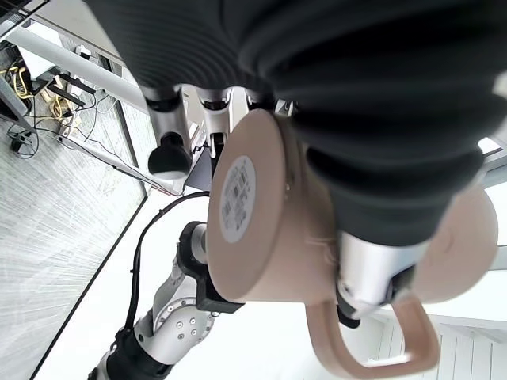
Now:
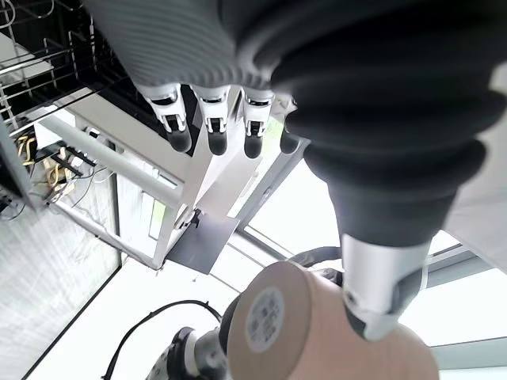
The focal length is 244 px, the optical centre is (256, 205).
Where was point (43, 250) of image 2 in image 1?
[70, 185]
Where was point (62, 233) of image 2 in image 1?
[83, 168]
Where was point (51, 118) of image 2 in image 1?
[31, 38]
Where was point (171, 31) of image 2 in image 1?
on the gripper
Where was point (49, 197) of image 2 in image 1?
[60, 132]
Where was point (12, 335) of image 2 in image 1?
[65, 259]
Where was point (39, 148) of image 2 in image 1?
[33, 78]
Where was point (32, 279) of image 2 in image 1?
[68, 211]
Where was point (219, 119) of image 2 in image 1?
moved
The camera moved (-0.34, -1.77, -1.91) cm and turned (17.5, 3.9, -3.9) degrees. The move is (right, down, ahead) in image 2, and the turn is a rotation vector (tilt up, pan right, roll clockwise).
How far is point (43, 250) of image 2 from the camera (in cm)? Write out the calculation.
Same point in image 1: (70, 185)
Lens distortion: small
Without the rotation = (70, 185) rotated by (-17.5, -3.9, 3.9) degrees = (39, 247)
Disparity in x = 39 − 43 = -4 px, too small to triangulate
Depth by eye ≈ 143.2 cm
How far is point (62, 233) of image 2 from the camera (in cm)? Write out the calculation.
Same point in image 1: (83, 168)
Lens distortion: small
Without the rotation = (83, 168) rotated by (-17.5, -3.9, 3.9) degrees = (59, 230)
Disparity in x = 59 − 62 = -3 px, too small to triangulate
Depth by eye ≈ 150.8 cm
